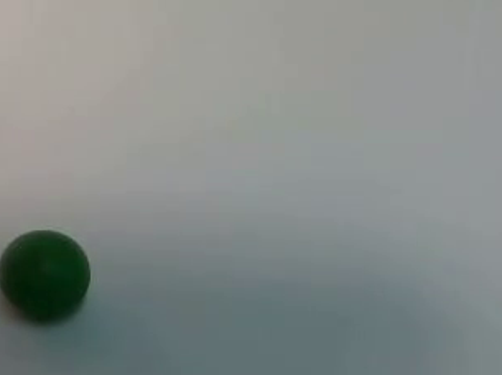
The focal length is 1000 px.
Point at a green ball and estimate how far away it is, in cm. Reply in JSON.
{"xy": [43, 268], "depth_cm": 47.9}
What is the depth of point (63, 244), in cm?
48.9
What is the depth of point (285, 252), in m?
0.548
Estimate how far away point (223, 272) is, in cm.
53.5
